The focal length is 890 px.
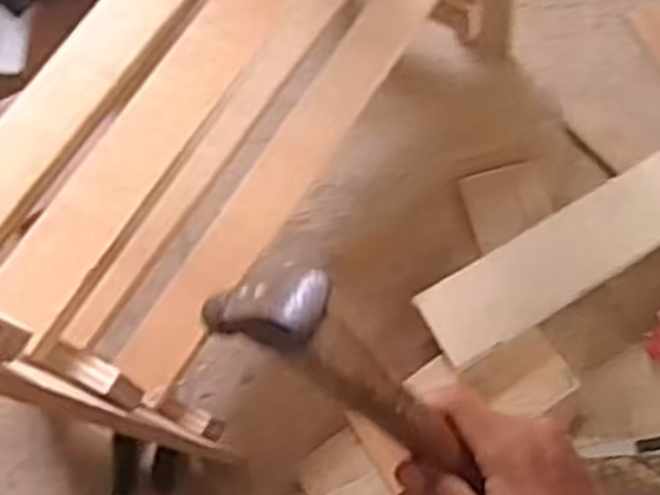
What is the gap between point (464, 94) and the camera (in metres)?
0.824

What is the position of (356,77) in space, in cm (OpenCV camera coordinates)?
(2.3, -14.2, 74.1)

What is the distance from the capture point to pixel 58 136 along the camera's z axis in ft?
1.823

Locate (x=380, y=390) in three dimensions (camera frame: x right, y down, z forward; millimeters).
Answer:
(26, 69, 443)

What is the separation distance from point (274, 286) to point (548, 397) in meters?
0.252

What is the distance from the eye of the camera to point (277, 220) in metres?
0.703

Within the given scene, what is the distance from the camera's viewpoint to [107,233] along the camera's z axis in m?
0.526

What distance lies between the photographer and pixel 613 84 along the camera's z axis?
804 millimetres

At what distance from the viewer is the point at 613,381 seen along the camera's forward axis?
2.372 ft

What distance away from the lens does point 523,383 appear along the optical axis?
0.715 metres

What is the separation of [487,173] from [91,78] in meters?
0.369

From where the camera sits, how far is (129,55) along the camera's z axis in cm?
56.3

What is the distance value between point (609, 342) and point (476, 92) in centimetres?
26.3

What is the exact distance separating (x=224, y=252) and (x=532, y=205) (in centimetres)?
27.0

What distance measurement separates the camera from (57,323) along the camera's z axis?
0.512 m

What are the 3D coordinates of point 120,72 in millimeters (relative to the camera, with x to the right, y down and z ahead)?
(-124, -107, 561)

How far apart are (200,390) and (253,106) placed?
0.241 m

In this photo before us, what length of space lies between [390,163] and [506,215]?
0.377 feet
